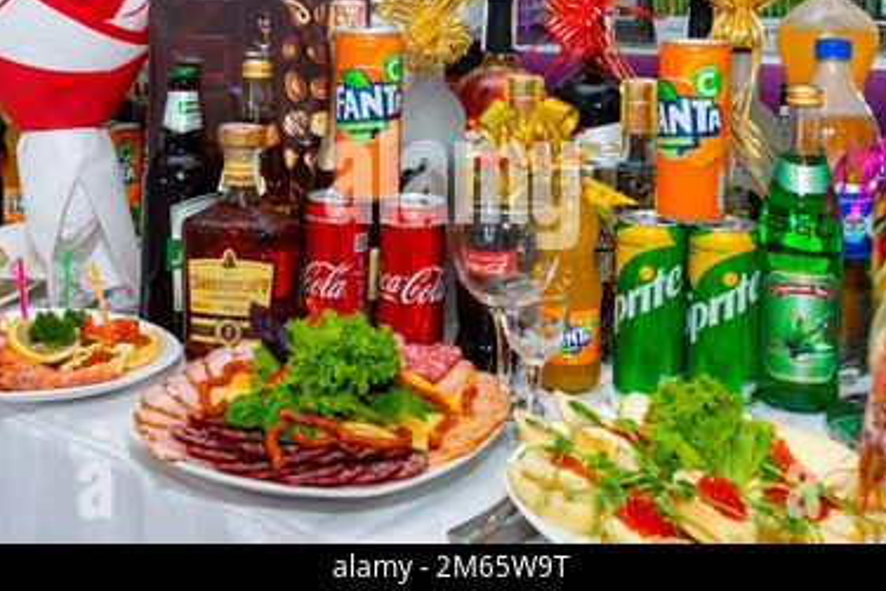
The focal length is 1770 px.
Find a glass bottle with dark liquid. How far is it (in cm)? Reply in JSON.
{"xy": [175, 198], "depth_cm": 157.9}
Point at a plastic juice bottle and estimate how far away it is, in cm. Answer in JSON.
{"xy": [851, 203], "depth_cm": 140.6}
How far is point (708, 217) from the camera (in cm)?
139.7
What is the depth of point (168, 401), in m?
1.339
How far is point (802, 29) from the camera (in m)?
1.564
